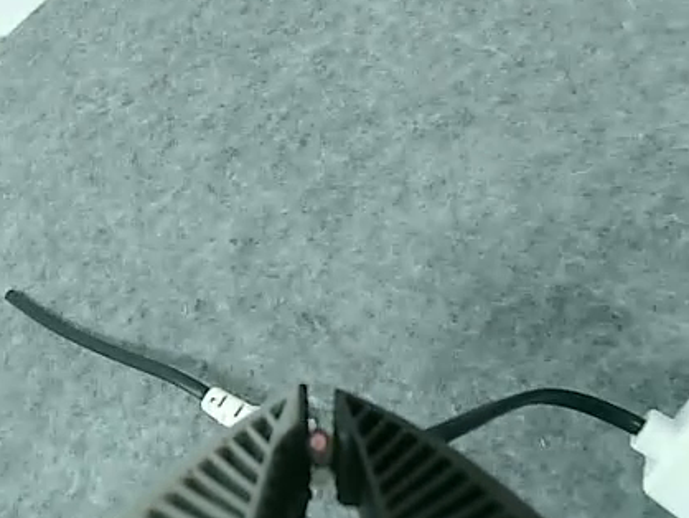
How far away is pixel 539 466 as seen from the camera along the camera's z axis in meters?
0.206

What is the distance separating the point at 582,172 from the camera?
0.216 m

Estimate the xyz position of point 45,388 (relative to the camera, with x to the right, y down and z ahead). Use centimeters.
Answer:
(-10.9, 4.7, 27.9)

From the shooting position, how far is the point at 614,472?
0.200 m

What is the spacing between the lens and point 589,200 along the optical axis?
21.4 centimetres

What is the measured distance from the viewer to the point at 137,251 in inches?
10.85

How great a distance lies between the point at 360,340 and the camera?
9.08 inches

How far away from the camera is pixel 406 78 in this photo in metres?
0.240

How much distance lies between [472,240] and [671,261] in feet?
0.182

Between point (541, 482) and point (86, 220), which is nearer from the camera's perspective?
point (541, 482)

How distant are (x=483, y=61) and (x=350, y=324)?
0.091m

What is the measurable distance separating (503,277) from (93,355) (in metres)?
0.153

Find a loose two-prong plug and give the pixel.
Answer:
(229, 408)

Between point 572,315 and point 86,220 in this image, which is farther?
point 86,220

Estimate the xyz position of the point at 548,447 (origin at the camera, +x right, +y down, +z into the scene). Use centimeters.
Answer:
(5.7, 5.3, 20.7)

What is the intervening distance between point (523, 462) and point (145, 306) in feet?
0.462

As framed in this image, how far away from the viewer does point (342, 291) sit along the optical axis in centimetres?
23.5
